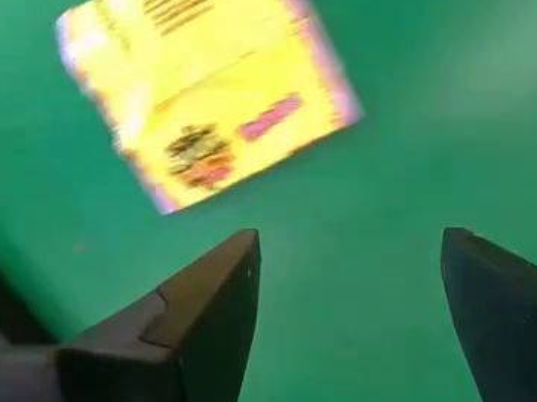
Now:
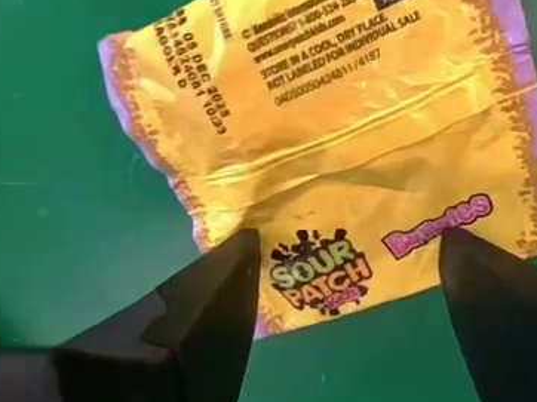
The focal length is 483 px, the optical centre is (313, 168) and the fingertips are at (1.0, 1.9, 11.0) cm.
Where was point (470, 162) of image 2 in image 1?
[283, 71]
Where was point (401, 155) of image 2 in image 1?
[240, 68]
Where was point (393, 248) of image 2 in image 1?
[245, 135]
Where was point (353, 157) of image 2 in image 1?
[211, 72]
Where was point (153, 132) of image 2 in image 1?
[87, 72]
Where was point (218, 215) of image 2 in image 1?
[130, 126]
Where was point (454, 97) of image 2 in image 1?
[264, 30]
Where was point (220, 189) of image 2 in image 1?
[130, 106]
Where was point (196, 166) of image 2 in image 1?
[114, 93]
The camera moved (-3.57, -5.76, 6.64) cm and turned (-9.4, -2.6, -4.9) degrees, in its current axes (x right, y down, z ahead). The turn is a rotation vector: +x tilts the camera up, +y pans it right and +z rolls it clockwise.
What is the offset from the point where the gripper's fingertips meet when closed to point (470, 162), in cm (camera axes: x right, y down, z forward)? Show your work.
Match in image 1: (283, 71)
Lens distortion: small
Corrected for the turn = (283, 71) rotated by (9.4, 2.6, 4.9) degrees = (316, -16)
Disparity in y = -16 - 162 = -178 px
Pixels from centre = -16 - 168 = -184 px
Depth = (focal length * move down - pixels from centre * move ahead) / disparity = (483 * (-5.76) - (-184) * 6.64) / (-178) = (-2782.08 - (-1221.76)) / (-178) = -1560.32 / (-178) = 8.8 cm
Right of the camera = (x - centre x) * depth / focal length = (470 - 313) * 8.8 / 483 = 2.9 cm
Down from the camera = (y - centre y) * depth / focal length = (162 - 168) * 8.8 / 483 = -0.1 cm
Offset = (right, down, depth) - fingertips = (2.9, -0.1, 8.8) - (1.0, 1.9, 11.0) = (1.9, -2.0, -2.2) cm
If I closed now, would that point be between the fingertips? no
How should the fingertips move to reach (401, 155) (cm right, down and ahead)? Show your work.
Match in image 1: (240, 68)
Lens distortion: small
Corrected for the turn = (240, 68) rotated by (9.4, 2.6, 4.9) degrees = (272, -23)
Disparity in y = -23 - 155 = -178 px
Pixels from centre = -23 - 168 = -191 px
Depth = (focal length * move down - pixels from centre * move ahead) / disparity = (483 * (-5.76) - (-191) * 6.64) / (-178) = (-2782.08 - (-1268.24)) / (-178) = -1513.84 / (-178) = 8.5 cm
Right of the camera = (x - centre x) * depth / focal length = (401 - 313) * 8.5 / 483 = 1.5 cm
Down from the camera = (y - centre y) * depth / focal length = (155 - 168) * 8.5 / 483 = -0.2 cm
Offset = (right, down, depth) - fingertips = (1.5, -0.2, 8.5) - (1.0, 1.9, 11.0) = (0.5, -2.1, -2.5) cm
If I closed now, would that point be between the fingertips? no
